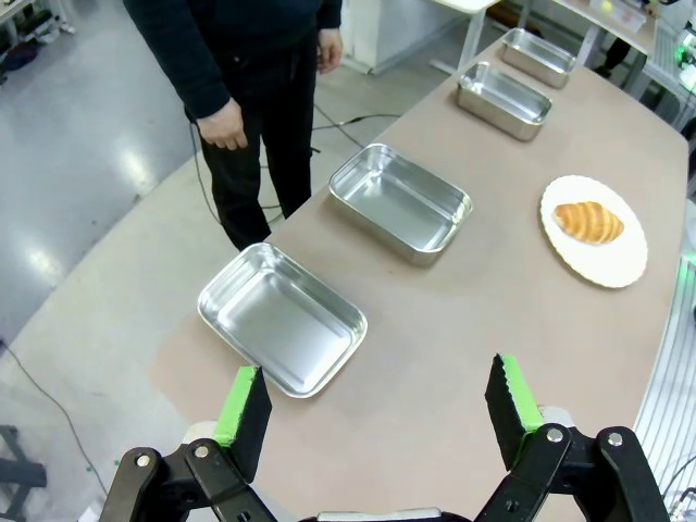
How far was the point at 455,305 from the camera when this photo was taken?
1.698 ft

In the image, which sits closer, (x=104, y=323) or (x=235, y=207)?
(x=235, y=207)

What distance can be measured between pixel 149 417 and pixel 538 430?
1491 mm

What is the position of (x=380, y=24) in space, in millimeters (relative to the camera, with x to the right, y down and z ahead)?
(167, -1276, 1806)

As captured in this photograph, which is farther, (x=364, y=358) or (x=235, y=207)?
(x=235, y=207)

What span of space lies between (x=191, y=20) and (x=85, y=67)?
272.1cm

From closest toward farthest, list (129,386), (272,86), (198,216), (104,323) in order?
(272,86), (129,386), (104,323), (198,216)

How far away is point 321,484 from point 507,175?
0.560 meters

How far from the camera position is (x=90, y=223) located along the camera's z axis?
64.47 inches

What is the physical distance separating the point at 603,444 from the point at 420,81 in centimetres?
235.7

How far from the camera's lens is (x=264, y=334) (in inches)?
19.23

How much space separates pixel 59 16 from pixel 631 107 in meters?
4.574

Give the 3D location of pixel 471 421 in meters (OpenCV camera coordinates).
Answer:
(0.151, 0.189, 0.443)

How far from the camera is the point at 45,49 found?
2529 mm

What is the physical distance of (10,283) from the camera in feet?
4.801

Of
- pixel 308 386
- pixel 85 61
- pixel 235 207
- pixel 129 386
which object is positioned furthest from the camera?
pixel 85 61

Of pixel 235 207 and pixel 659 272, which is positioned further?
pixel 235 207

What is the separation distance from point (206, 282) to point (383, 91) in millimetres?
1396

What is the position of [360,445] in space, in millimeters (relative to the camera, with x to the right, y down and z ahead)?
(14, 208, 429)

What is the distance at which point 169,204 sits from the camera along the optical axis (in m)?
1.690

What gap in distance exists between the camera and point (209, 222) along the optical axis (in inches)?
64.95

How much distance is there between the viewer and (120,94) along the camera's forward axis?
2.081 metres

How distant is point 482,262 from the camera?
551 mm
